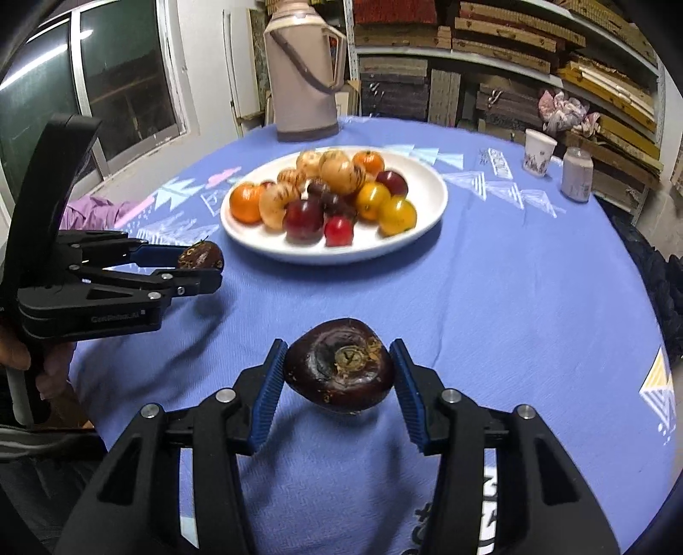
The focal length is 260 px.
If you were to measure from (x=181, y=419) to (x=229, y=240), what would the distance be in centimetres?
24.4

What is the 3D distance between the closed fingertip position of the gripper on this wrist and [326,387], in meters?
0.03

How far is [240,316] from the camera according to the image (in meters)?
0.20

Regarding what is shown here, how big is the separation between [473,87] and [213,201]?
1473 millimetres

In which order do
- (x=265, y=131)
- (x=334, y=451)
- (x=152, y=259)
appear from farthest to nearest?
(x=265, y=131) → (x=152, y=259) → (x=334, y=451)

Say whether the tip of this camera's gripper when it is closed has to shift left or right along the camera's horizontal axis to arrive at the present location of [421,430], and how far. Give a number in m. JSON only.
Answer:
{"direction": "right", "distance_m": 0.024}

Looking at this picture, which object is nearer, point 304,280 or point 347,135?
point 304,280

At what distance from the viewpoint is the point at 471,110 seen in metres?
1.34

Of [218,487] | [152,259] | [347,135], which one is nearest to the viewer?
[218,487]

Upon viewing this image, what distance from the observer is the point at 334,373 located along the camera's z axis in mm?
100

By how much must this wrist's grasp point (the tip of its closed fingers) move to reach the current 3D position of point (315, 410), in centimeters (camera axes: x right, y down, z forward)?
(-1.5, 4.3, 1.8)

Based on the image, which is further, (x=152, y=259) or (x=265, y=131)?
(x=265, y=131)

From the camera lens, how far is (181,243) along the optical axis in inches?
11.34

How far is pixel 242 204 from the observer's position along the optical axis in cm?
26.0

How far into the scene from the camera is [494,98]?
0.93 m

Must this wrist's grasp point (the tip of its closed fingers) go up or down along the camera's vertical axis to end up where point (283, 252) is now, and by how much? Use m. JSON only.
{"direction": "up", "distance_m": 0.059}

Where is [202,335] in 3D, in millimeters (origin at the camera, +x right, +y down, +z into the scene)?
(-110, 45, 191)

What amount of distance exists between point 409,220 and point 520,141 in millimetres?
1368

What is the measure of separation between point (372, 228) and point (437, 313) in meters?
0.11

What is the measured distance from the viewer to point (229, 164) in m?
0.49

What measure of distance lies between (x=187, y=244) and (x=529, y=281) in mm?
382

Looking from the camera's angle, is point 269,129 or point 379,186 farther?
point 269,129

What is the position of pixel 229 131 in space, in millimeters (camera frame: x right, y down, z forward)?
(-683, -947, 1366)

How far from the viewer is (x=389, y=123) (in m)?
0.61

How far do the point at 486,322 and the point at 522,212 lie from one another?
0.22 m

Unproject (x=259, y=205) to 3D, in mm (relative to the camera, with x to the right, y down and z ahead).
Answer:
(-80, -77, 252)

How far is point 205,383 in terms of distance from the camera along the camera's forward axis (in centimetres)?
16.1
